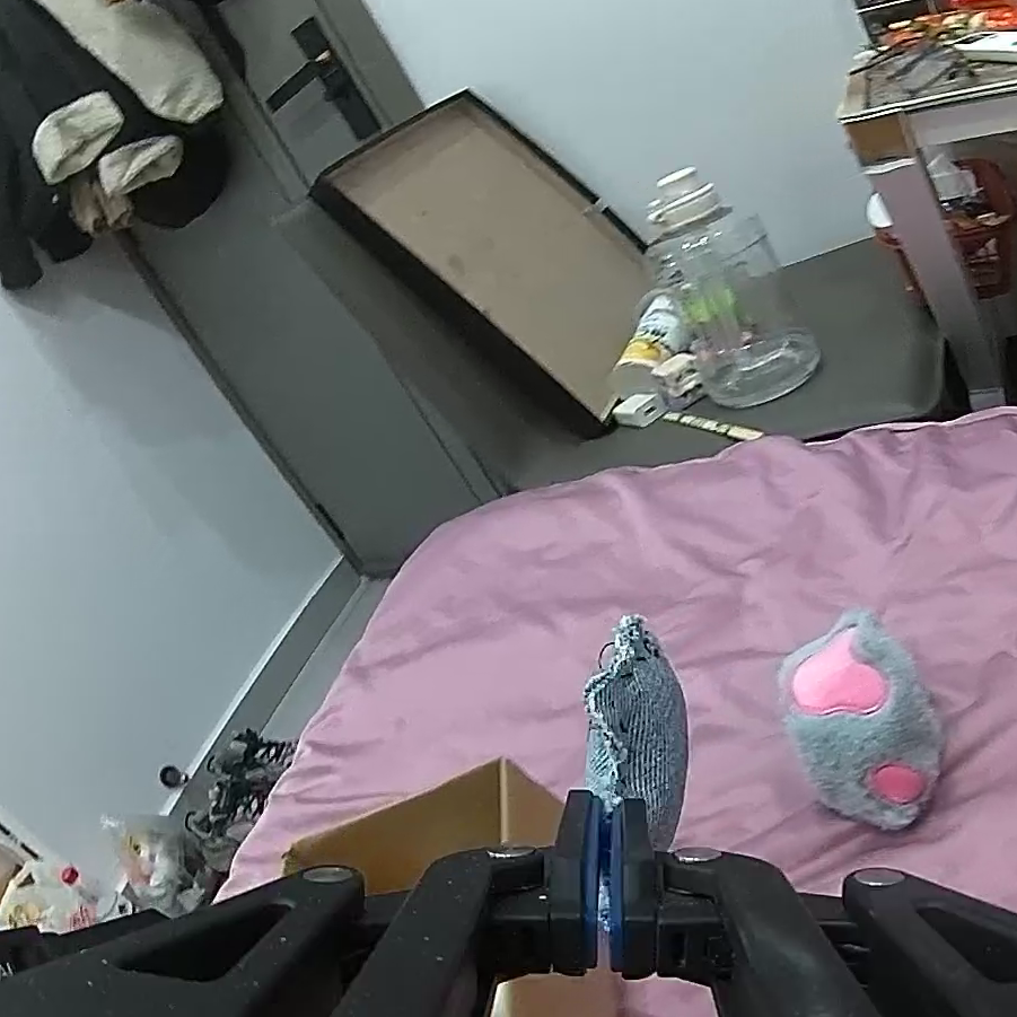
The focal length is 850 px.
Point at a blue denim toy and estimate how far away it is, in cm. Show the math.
Pixel: (639, 729)
Opposite edges: (589, 735), (688, 731)
Size in the image = √((688 - 589)² + (735 - 731)²) = 99 px
True size ≈ 1.9 cm
Distance = focal length × true size / size in the image = 850 × 1.9 / 99 = 16.3 cm
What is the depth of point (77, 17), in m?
0.811
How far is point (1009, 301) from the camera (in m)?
0.883
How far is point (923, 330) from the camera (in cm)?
73.3
